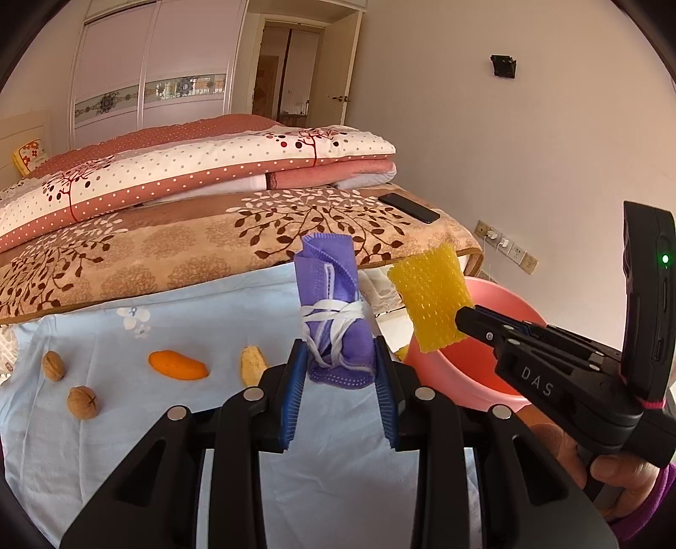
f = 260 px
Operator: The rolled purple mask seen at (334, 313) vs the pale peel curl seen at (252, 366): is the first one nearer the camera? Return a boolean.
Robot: true
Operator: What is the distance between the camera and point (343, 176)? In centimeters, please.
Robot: 65.3 centimeters
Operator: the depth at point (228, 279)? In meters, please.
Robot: 0.323 meters
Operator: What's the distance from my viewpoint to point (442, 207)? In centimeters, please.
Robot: 155.7 centimeters
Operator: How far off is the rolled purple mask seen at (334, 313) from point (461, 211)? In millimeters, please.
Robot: 1553 millimeters
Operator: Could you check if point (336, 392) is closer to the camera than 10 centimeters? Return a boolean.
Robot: false
